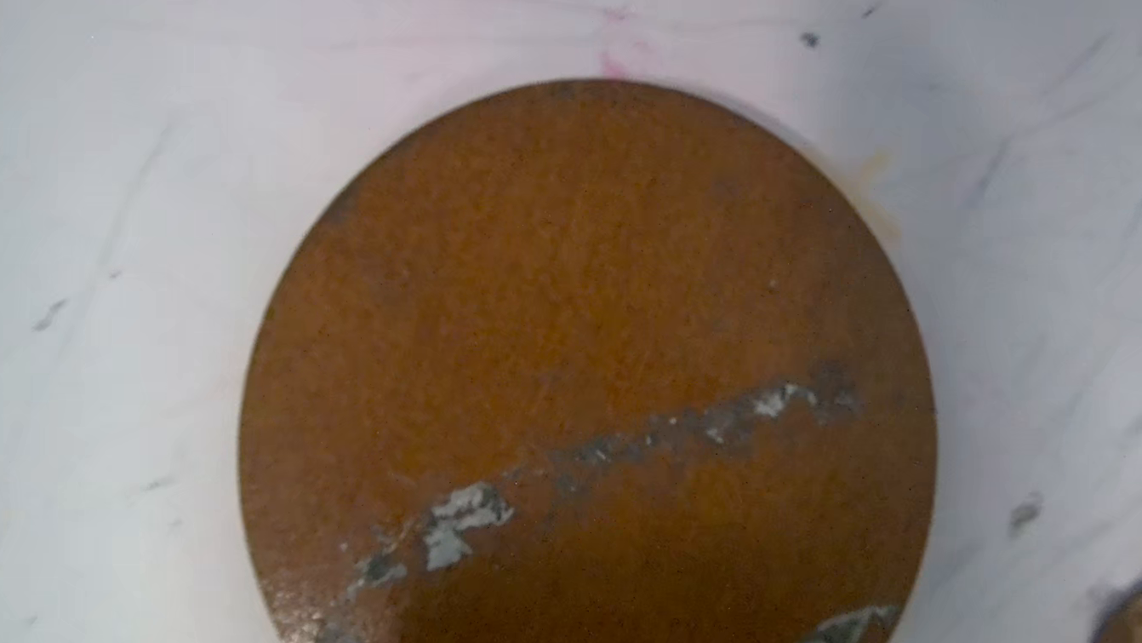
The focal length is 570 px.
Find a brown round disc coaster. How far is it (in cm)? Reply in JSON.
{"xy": [582, 387], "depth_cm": 9.2}
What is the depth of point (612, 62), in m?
0.098
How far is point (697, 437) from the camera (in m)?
0.094
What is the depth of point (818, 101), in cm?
10.2
